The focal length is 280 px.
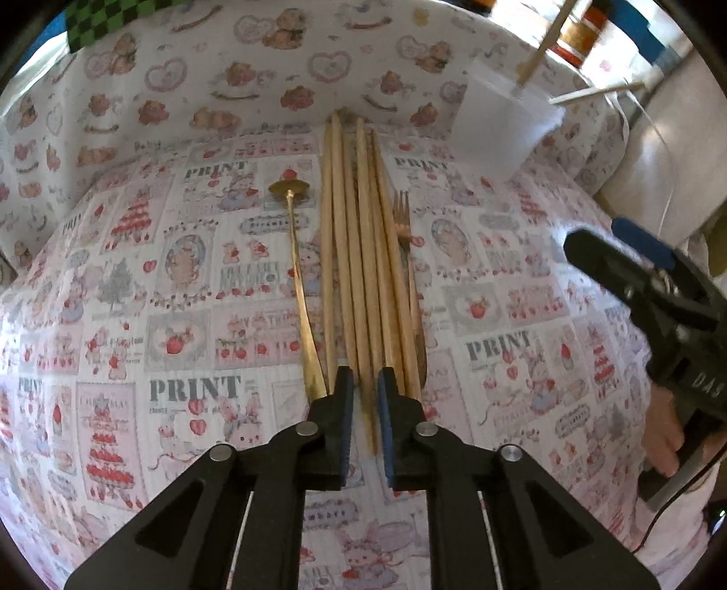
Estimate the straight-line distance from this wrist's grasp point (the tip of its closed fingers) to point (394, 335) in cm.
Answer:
2.7

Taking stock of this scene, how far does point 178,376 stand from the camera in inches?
4.61

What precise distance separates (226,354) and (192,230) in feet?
0.29

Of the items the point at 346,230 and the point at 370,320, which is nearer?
the point at 370,320

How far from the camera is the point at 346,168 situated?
19.4 centimetres

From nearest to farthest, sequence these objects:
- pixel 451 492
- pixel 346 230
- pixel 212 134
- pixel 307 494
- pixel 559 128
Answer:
pixel 451 492
pixel 307 494
pixel 346 230
pixel 212 134
pixel 559 128

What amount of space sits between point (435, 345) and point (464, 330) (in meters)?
0.02

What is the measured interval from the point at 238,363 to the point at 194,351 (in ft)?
0.09

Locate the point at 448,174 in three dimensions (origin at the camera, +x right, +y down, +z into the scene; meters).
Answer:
(0.077, -0.116, 0.223)

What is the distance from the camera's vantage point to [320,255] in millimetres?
161

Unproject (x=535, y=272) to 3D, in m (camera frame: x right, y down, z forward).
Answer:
(0.138, -0.025, 0.190)

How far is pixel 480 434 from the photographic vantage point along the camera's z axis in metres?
0.13

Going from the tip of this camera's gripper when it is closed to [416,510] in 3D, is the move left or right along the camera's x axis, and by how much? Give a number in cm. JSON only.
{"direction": "right", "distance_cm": 2.7}

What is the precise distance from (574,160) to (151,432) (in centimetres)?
56.8

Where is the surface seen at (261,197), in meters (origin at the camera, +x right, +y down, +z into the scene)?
(-0.070, -0.074, 0.175)

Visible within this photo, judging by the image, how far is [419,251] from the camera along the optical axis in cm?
17.6

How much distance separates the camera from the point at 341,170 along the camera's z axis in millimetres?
189

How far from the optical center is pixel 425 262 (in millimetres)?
173

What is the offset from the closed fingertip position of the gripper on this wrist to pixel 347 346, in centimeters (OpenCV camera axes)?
(-0.7, -1.3, 0.8)

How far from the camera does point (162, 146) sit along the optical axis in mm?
183

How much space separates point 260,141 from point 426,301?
19.5cm

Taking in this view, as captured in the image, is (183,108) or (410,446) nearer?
(410,446)

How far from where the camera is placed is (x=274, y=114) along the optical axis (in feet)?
0.66

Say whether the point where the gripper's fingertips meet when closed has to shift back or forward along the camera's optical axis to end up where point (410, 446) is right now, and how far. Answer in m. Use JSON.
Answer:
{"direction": "back", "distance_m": 0.063}

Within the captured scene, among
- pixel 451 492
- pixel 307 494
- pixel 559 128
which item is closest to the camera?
pixel 451 492

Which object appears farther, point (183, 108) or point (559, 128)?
point (559, 128)

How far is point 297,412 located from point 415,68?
284mm
